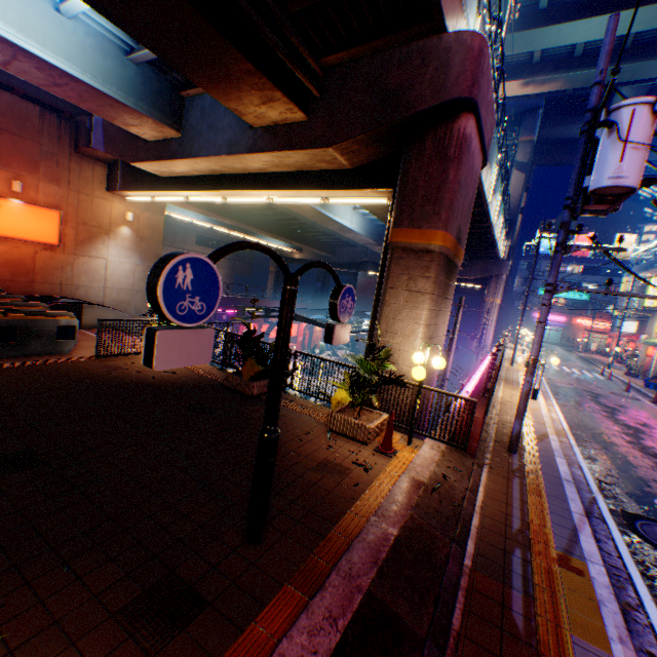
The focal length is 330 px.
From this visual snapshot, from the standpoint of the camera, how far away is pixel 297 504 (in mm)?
4727

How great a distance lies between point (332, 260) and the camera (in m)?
45.1

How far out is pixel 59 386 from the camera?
7.42 m

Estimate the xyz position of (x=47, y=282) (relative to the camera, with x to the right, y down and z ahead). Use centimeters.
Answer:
(-1317, -214, 1541)

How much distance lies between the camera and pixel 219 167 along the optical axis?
1195cm

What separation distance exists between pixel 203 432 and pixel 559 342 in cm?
6970

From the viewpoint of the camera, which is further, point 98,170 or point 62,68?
point 98,170

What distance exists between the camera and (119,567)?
335cm

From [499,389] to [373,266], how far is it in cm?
3081

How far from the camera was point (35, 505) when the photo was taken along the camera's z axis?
3.96 m

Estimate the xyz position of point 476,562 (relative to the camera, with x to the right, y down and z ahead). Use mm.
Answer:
(1995, 3141, 4418)

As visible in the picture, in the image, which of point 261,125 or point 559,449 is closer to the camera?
point 559,449

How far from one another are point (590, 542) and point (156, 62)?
15776mm

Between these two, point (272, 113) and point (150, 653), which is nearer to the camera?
point (150, 653)

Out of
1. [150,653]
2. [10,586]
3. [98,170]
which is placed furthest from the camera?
[98,170]

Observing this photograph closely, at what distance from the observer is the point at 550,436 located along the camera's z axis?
9820mm

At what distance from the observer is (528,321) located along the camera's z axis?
62.0 meters

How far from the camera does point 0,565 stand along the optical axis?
3172 millimetres

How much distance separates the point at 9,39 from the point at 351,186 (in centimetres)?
886

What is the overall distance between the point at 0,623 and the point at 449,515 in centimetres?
523

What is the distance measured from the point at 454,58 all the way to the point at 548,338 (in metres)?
69.1

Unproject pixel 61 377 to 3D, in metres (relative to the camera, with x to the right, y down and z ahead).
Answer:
(-6.48, 1.18, 7.96)

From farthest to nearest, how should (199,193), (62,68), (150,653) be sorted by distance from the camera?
(199,193), (62,68), (150,653)
